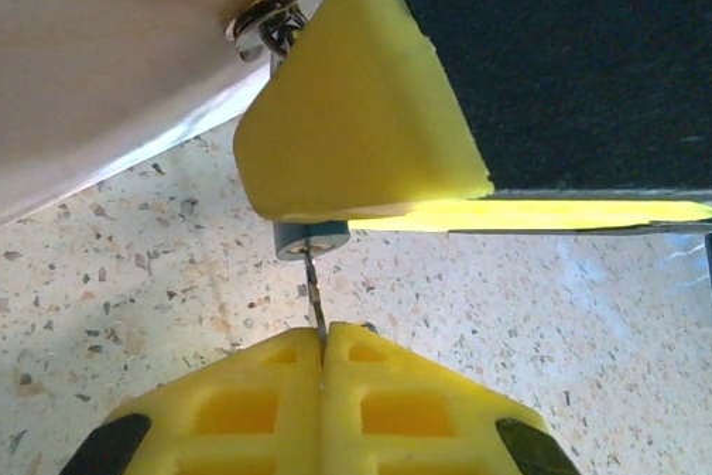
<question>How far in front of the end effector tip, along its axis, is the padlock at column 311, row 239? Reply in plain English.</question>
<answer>The axial distance from the jaws to the padlock at column 311, row 239 is 0.008 meters.</answer>
